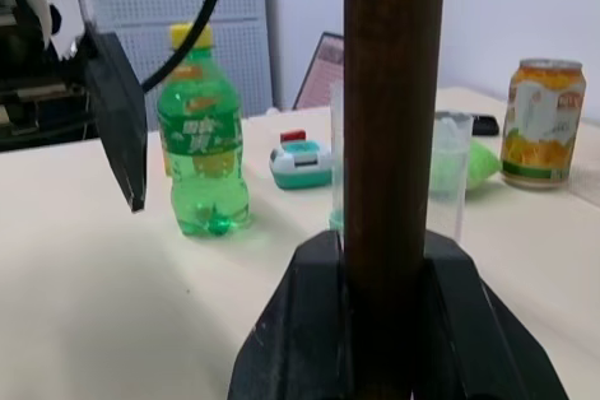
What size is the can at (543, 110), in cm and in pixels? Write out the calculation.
Real size ≈ 11.7 cm
Edges: (531, 188), (551, 60)
Size in pixels = √((551 − 531)² + (188 − 60)²) = 130 px
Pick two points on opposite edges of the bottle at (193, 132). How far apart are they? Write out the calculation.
Real size ≈ 6.0 cm
Edges: (161, 135), (241, 128)
Size in pixels = √((241 − 161)² + (135 − 128)²) = 80 px
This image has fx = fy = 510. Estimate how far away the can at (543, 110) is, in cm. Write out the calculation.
Distance = focal length × real size ÷ size in pixels = 510 × 11.7 ÷ 130 = 45.9 cm
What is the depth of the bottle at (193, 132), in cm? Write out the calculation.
Distance = focal length × real size ÷ size in pixels = 510 × 6.0 ÷ 80 = 38.2 cm
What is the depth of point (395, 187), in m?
0.070
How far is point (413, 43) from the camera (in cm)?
6.4
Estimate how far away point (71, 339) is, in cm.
28.6
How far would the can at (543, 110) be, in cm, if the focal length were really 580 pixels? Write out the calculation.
Distance = focal length × real size ÷ size in pixels = 580 × 11.7 ÷ 130 = 52.2 cm
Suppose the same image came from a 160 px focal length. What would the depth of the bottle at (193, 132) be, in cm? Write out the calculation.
Distance = focal length × real size ÷ size in pixels = 160 × 6.0 ÷ 80 = 12.0 cm
